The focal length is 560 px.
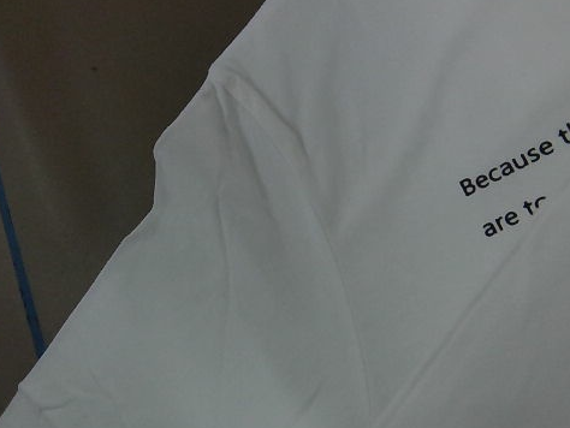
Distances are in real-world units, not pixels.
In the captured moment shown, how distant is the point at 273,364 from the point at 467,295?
115 mm

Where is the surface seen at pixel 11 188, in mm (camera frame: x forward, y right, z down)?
(433, -211, -20)

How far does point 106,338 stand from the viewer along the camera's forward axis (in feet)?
1.221

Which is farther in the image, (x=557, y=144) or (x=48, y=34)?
(x=48, y=34)

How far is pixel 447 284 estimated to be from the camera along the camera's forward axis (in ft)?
0.899

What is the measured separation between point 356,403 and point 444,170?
0.130 m

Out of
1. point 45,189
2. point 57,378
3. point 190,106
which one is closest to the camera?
point 190,106

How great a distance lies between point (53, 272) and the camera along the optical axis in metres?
0.402

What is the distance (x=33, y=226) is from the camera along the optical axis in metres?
0.417

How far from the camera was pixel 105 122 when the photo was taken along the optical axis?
396 millimetres

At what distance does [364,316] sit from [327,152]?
0.094m

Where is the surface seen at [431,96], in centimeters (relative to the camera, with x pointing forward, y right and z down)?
(29.2, 7.6, -6.1)

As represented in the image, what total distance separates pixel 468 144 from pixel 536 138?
0.032 meters

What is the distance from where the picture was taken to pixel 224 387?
1.072ft

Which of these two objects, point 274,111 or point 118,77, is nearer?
point 274,111

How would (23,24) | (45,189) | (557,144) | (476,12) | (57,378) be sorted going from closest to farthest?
(557,144)
(476,12)
(57,378)
(45,189)
(23,24)

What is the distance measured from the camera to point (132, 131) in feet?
1.259

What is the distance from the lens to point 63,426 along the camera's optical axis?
1.245ft

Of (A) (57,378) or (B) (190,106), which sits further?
(A) (57,378)

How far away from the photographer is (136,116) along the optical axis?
384mm

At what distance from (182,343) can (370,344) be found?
123 mm

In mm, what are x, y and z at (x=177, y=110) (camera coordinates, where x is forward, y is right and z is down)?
(369, -70, -68)
